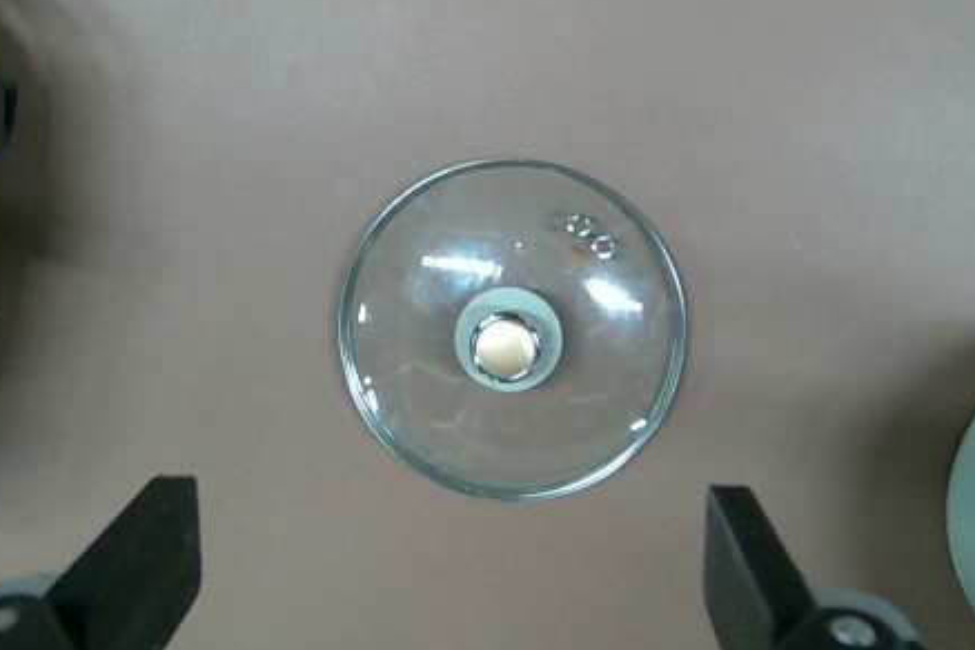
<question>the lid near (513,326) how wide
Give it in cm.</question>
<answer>24.1 centimetres</answer>
